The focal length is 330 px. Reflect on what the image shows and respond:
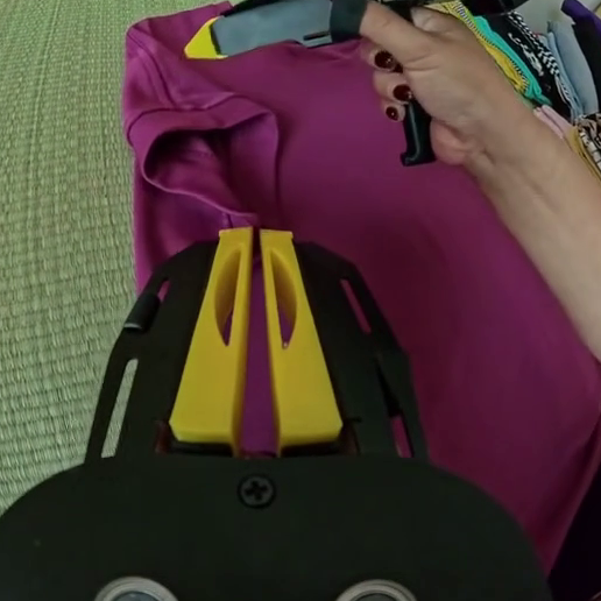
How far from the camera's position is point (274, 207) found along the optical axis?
28.2 centimetres

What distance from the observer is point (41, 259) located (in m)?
0.19

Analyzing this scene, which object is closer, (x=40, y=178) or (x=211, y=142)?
(x=40, y=178)

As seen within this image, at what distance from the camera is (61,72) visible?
0.22 metres

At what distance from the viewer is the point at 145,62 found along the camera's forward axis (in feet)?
0.82

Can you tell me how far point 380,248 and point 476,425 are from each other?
215 mm

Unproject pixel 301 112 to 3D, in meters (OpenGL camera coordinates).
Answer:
(0.005, 0.207, -0.327)

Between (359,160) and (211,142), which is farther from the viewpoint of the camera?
(359,160)

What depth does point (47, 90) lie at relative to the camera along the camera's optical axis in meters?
0.21

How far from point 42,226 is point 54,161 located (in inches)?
2.47

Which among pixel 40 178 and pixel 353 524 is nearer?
pixel 353 524

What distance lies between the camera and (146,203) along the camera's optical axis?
0.755 ft

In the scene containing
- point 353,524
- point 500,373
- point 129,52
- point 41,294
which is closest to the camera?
point 353,524

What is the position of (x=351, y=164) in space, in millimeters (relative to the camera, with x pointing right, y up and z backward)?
(58, 145, -337)

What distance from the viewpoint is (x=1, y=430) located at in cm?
15.2

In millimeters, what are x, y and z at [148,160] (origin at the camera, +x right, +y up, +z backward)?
(-122, 111, -230)

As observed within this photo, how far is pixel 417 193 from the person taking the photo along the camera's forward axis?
14.67 inches

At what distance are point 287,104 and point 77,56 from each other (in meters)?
0.24

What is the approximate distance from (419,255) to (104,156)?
325 mm

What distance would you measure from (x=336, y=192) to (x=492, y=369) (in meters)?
0.27

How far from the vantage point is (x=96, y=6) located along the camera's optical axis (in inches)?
10.00

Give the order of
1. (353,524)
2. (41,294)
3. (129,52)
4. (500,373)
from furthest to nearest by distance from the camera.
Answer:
(500,373) → (129,52) → (41,294) → (353,524)

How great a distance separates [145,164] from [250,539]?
0.844ft
